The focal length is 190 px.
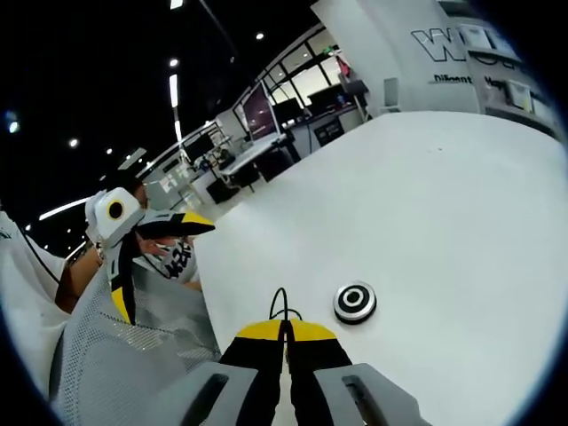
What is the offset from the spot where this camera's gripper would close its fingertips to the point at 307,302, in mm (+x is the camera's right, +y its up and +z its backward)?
(21, -28, -81)

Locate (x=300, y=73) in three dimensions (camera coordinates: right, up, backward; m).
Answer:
(0.264, 2.843, -2.630)

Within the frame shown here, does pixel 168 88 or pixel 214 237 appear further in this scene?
pixel 168 88

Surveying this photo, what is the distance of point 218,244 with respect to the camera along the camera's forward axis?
433 mm

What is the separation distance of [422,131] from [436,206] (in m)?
0.43

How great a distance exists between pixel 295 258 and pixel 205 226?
13.6cm

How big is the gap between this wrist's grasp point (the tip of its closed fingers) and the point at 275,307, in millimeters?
104

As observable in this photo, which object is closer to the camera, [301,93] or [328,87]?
[328,87]

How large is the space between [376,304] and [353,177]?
0.31 meters

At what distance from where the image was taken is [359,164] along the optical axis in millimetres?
433

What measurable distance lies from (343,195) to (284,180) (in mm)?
270

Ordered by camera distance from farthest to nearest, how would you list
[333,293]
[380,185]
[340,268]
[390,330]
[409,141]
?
[409,141], [380,185], [340,268], [333,293], [390,330]

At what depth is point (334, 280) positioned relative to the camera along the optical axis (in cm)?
21.4

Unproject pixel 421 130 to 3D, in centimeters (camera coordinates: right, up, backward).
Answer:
(45.6, 32.1, -45.1)

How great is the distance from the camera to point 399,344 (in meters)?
0.12

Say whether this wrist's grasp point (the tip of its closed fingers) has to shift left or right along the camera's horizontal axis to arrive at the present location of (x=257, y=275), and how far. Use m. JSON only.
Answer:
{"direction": "left", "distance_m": 0.048}

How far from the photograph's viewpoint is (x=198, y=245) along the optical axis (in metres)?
0.49

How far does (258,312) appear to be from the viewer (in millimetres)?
223

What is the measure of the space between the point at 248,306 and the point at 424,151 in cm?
50.4

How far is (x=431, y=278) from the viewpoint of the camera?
0.485 feet

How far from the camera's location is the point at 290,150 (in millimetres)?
785

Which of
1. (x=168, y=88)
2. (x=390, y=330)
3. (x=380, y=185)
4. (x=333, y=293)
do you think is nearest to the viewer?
(x=390, y=330)

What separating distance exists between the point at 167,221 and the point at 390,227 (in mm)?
306

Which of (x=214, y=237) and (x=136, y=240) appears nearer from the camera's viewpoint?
(x=136, y=240)

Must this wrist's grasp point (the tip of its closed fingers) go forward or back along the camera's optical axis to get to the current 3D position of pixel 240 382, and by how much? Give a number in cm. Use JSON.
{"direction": "back", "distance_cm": 8.2}

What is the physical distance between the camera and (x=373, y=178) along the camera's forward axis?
35.2 cm

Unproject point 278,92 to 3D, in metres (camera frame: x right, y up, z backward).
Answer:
(-0.170, 2.824, -3.249)
